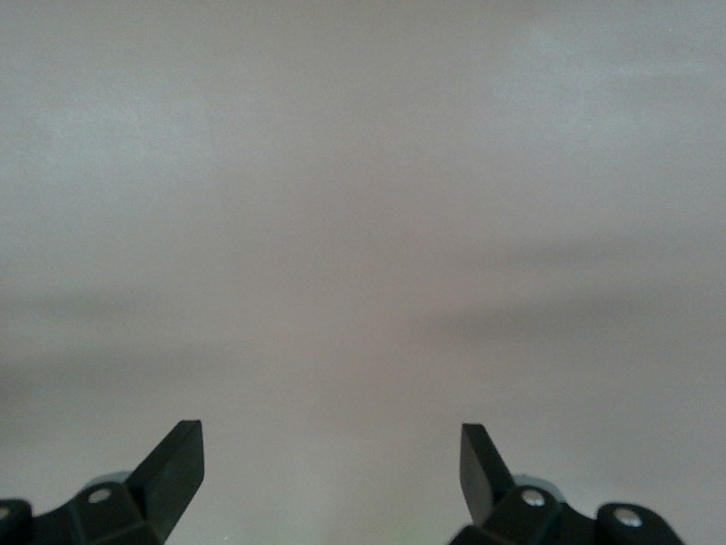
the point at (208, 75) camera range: 46.5 centimeters
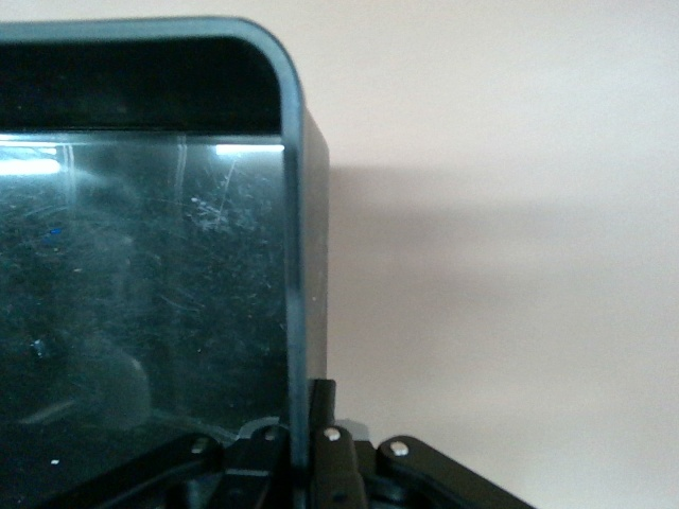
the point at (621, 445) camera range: 36.9 centimeters
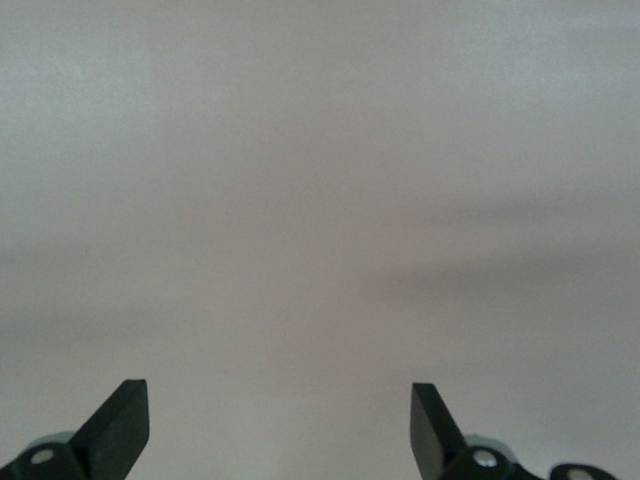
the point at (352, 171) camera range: 49.5 centimeters
